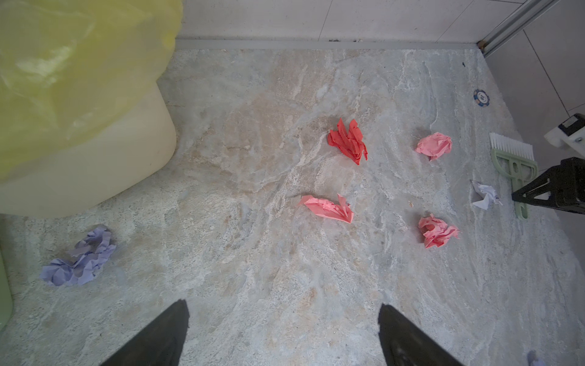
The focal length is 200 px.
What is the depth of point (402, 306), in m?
0.30
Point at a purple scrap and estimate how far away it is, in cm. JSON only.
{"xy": [79, 259], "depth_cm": 22.6}
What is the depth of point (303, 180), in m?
0.32
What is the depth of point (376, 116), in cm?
37.7
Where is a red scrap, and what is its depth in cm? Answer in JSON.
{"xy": [347, 145], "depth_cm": 33.4}
